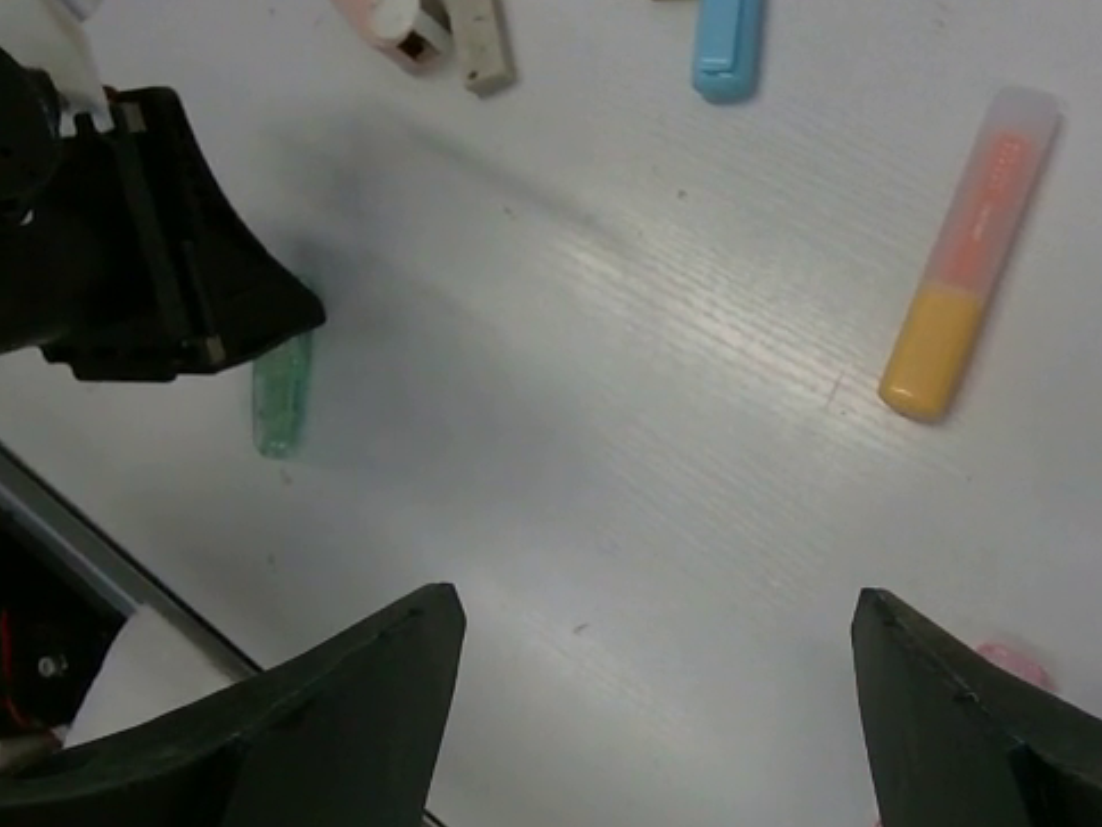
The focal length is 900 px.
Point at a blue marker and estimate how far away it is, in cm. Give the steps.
Pixel: (729, 14)
Edges: (696, 23), (762, 29)
Size in pixels = sqrt((762 - 696)^2 + (29 - 23)^2) = 66 px
True size: about 2.5 cm
Distance = focal length * true size / size in pixels = 900 * 2.5 / 66 = 34.1 cm
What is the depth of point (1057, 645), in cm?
30.9
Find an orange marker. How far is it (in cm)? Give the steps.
Pixel: (936, 338)
Edges: (906, 415), (1035, 91)
Size in pixels = sqrt((1035 - 906)^2 + (415 - 91)^2) = 349 px
True size: about 12.2 cm
Distance = focal length * true size / size in pixels = 900 * 12.2 / 349 = 31.5 cm
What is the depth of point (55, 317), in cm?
27.8
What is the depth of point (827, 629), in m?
0.334
